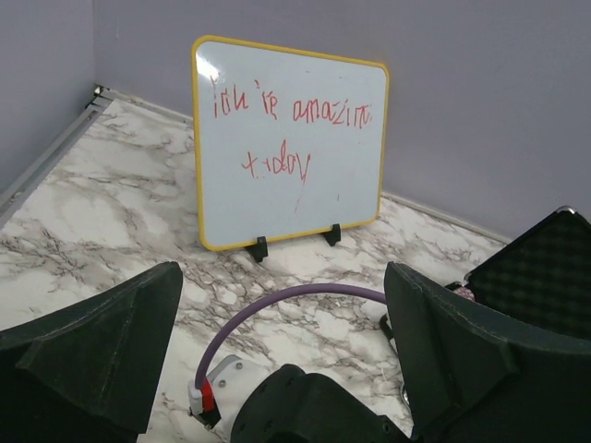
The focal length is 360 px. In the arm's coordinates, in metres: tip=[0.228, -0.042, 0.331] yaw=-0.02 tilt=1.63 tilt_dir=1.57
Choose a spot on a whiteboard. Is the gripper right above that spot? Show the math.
Whiteboard: pixel (290, 120)
Where the gripper would land: (201, 402)
Error right in the image ~ 0.056 m
Error up in the image ~ 0.392 m
Image right, in the arm's axes = (cos(yaw), sin(yaw)) = (cos(-0.02), sin(-0.02)) = (1.000, -0.020)
Image up, in the arm's axes = (-sin(yaw), cos(yaw)) = (0.020, 1.000)
Move = error right * image right + error up * image up = 0.056 * (1.000, -0.020) + 0.392 * (0.020, 1.000) = (0.064, 0.391) m
New position = tip + move = (0.228, -0.042) + (0.064, 0.391) = (0.292, 0.349) m
Distance to move = sqrt(0.064**2 + 0.391**2) = 0.396 m
Lined up (within 0.02 m)? 0.396 >= 0.02, so no
